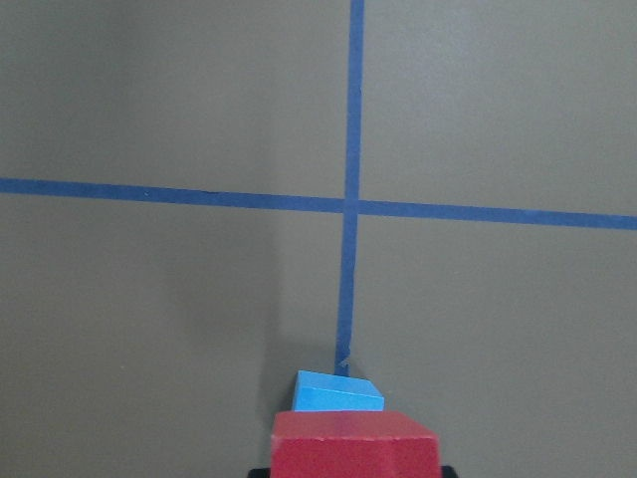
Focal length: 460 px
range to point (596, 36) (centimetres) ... 32.5
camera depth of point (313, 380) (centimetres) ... 27.2
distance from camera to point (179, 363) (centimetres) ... 28.5
